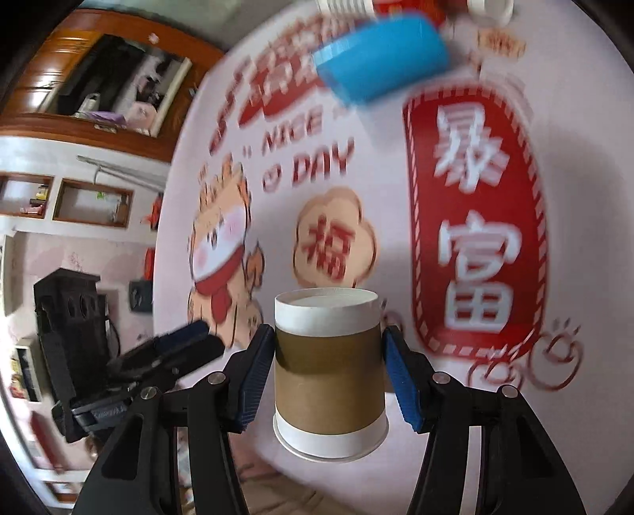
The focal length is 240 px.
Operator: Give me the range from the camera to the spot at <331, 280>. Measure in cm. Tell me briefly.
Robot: From the lens, the spot at <331, 280> is about 18.9 centimetres away.
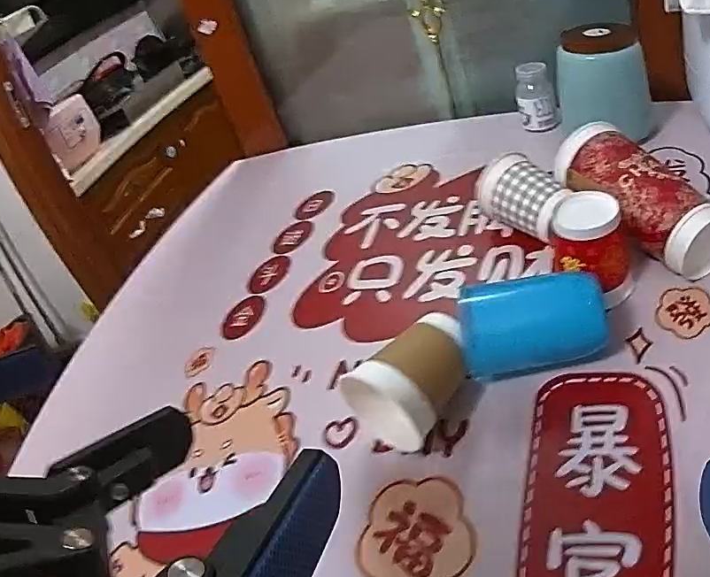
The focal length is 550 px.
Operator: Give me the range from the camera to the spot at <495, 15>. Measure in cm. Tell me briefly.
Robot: From the lens, the spot at <495, 15> is about 70.8 centimetres away.
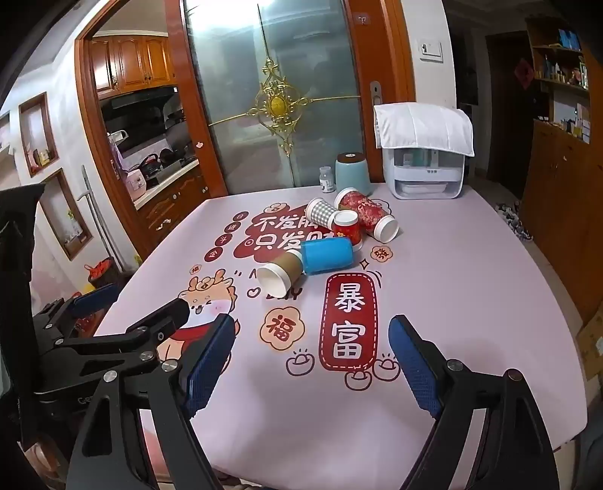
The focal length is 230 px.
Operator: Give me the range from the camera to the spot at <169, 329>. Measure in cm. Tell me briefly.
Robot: From the lens, the spot at <169, 329> is about 11.9 centimetres away.
